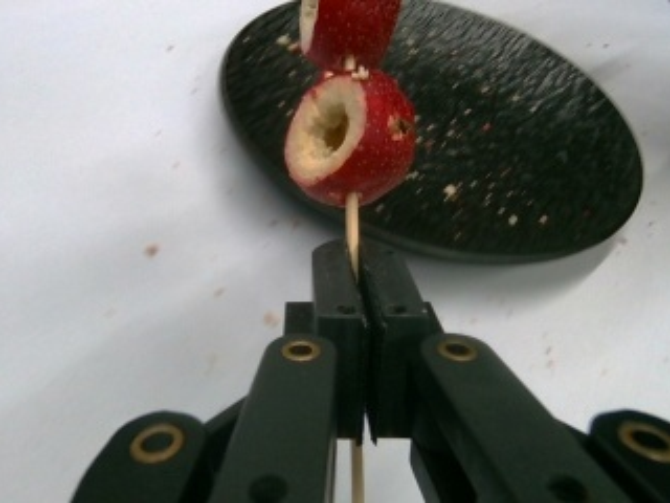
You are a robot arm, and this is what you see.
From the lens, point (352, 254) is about 98 mm away.
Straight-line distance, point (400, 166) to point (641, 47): 378 mm.
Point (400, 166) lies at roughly 87 mm from the camera.
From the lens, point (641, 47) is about 360 mm away.
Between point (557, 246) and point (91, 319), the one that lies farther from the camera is point (557, 246).
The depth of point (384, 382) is 77 mm.
